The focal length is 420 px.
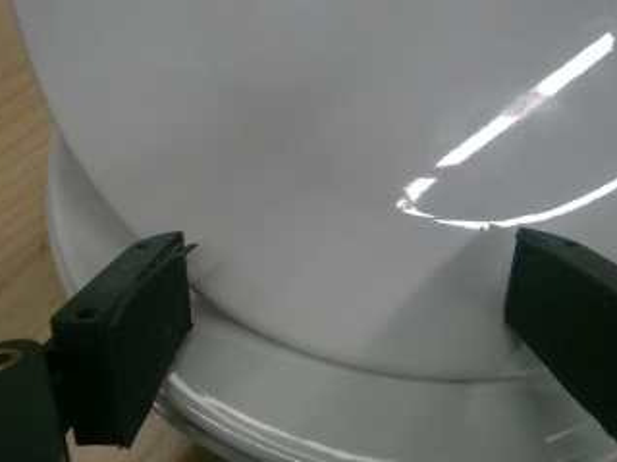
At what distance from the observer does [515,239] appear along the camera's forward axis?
94mm

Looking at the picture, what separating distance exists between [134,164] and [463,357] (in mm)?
91

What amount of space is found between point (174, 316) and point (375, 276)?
4.7cm

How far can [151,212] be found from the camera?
97 mm

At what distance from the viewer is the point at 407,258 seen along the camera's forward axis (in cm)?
9.2

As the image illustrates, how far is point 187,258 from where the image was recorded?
0.10m

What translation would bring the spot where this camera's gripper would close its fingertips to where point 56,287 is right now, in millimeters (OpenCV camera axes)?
(-83, 10, 9)

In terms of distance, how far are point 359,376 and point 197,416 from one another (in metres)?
0.04

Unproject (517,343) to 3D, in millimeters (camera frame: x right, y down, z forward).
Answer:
(44, 24, 88)

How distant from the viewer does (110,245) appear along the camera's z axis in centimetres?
9.8

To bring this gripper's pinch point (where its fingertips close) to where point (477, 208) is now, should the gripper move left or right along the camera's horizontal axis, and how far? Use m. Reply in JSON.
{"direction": "right", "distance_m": 0.031}

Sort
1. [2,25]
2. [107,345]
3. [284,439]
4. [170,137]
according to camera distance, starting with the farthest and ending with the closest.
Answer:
1. [2,25]
2. [170,137]
3. [284,439]
4. [107,345]

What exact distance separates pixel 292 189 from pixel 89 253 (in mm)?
52

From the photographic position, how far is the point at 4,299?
121 millimetres

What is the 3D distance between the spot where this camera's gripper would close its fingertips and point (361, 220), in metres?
0.02

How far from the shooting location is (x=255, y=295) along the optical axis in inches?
4.16

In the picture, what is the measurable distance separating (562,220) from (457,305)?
4.2cm

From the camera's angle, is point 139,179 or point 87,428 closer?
point 87,428

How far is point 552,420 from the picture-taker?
87 millimetres

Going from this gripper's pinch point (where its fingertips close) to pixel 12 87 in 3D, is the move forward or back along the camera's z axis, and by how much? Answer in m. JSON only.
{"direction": "forward", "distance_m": 0.044}

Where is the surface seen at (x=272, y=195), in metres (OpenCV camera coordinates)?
(-0.010, -0.010, 0.112)

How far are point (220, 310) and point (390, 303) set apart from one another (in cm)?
4.1

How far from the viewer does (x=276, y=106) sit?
113 millimetres

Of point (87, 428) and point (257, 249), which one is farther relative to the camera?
point (257, 249)

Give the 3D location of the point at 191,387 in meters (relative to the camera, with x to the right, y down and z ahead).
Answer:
(-0.025, 0.034, 0.089)

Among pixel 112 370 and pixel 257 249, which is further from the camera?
pixel 257 249

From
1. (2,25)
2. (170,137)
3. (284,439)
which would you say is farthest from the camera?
(2,25)
